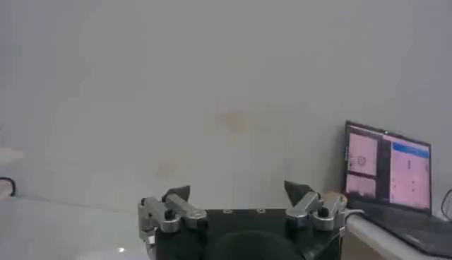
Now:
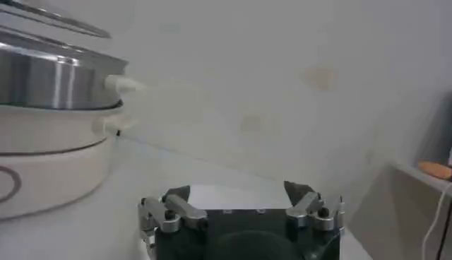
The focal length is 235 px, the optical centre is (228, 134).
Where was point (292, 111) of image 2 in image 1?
[208, 155]
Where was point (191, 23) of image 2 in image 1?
[97, 73]
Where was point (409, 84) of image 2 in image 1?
[309, 123]
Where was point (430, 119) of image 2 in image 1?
[331, 152]
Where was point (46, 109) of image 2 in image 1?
out of view
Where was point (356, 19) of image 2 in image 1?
[257, 68]
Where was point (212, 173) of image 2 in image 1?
[125, 227]
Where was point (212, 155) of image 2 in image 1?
[129, 206]
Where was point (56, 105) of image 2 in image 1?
out of view
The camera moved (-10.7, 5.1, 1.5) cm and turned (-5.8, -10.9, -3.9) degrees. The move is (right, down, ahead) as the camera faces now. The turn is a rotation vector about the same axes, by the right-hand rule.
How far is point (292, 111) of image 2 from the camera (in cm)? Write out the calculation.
Same point in image 1: (208, 155)
Lens distortion: small
Corrected for the turn = (208, 155) rotated by (5.8, 10.9, 3.9) degrees = (252, 131)
Shift in x = 252 − 292 = -40 px
Pixels from centre = 252 − 228 = 24 px
Depth = (focal length × move right − pixels from centre × move ahead) / shift = (235 × (-10.7) − 24 × 1.5) / (-40) = (-2514.5 − 36) / (-40) = -2550.5 / (-40) = 63.8 cm
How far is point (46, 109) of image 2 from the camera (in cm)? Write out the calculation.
Same point in image 1: out of view, so can't triangulate
Estimated depth ≈ 26.7 cm
